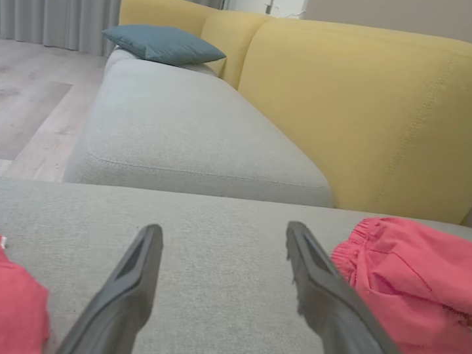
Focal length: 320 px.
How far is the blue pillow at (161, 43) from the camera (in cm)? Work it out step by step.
Real size ≈ 65.3 cm
Edge pixels: (102, 31), (225, 57)
Apparent size = sqrt((225 - 102)^2 + (57 - 31)^2) = 126 px
Depth = focal length * real size / apparent size = 320 * 65.3 / 126 = 165.8 cm
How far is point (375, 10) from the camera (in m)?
1.16
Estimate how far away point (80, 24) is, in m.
3.11
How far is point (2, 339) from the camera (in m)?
0.16
